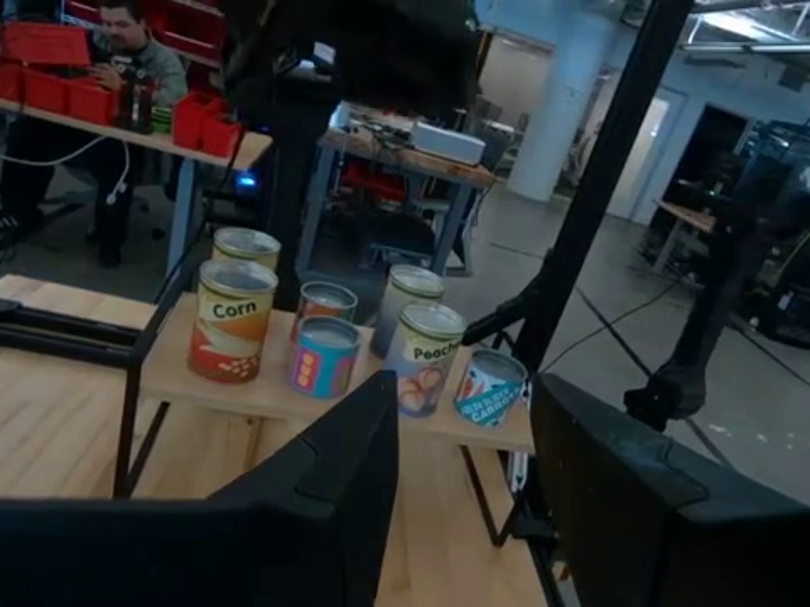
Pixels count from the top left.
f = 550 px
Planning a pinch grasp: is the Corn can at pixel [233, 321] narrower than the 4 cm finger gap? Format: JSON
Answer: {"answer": false}
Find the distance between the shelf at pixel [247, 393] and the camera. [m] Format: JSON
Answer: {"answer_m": 0.505}
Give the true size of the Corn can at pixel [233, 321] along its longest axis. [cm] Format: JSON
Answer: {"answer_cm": 11.3}
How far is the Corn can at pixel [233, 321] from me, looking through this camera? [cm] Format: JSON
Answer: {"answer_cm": 47.9}
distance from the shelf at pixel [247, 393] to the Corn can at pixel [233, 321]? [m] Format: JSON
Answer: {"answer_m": 0.072}
